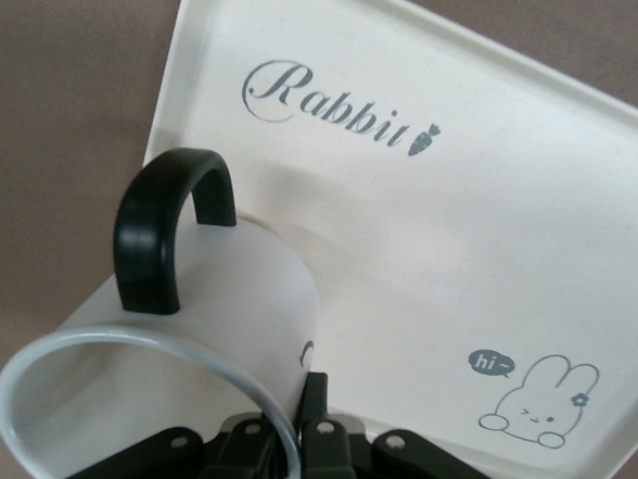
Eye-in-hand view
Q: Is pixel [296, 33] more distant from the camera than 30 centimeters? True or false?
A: false
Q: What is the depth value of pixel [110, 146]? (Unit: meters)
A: 0.194 meters
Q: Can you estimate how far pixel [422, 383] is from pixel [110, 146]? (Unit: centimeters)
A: 20.2 centimeters
